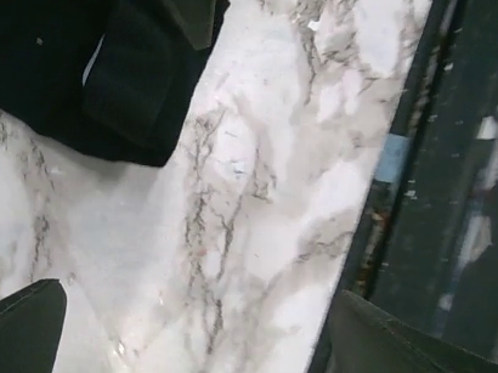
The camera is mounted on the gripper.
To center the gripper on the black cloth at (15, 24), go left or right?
left
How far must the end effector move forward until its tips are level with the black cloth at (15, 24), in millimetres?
116
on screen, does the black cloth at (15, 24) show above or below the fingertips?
above
